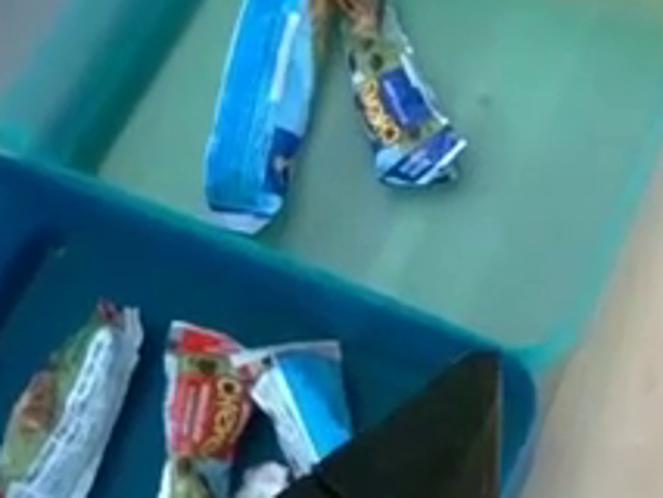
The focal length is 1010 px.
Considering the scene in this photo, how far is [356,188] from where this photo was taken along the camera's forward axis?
1.466ft

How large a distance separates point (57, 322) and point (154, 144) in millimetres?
90

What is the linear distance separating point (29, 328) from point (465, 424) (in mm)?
404

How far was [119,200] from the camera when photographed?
39.8cm

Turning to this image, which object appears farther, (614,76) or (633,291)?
(614,76)

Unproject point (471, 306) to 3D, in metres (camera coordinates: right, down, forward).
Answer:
(0.058, 0.023, 0.411)

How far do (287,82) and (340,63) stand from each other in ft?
0.106

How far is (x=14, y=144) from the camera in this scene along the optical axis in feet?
1.447

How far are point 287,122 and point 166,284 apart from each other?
8.6cm

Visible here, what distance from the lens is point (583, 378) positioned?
38.7cm

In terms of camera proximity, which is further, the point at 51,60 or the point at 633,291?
the point at 51,60

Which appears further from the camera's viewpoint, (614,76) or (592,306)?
(614,76)

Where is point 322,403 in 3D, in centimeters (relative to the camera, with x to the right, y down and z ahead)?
(-0.2, 5.7, 38.2)

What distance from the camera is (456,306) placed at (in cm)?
41.3

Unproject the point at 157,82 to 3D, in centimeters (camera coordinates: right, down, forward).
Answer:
(-8.0, -7.9, 49.6)

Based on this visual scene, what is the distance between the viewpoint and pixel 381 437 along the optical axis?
8.2 cm

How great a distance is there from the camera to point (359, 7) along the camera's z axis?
45.6cm

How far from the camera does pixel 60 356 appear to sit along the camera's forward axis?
0.430 m

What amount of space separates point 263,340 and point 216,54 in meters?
0.151

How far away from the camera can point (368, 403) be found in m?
0.404

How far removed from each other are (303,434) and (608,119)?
18.5 cm
